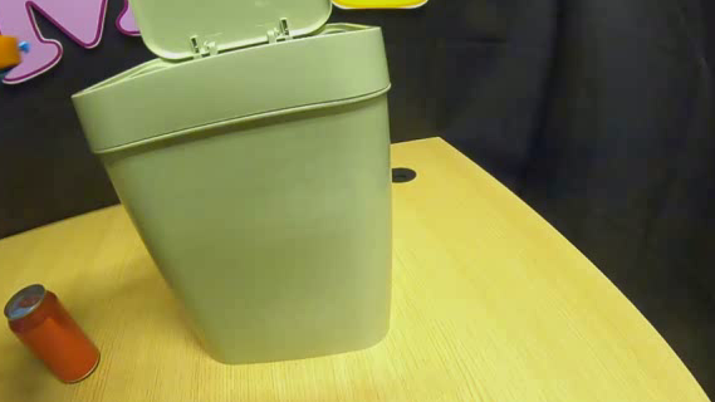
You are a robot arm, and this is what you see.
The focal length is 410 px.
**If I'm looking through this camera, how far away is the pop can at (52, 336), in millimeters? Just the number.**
277

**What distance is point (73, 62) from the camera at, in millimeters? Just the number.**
448

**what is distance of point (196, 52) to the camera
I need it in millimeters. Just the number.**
347

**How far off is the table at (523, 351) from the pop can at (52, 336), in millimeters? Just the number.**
435

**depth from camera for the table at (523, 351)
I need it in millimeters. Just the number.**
311

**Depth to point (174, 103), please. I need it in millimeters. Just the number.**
202

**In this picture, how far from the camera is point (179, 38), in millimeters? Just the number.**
336

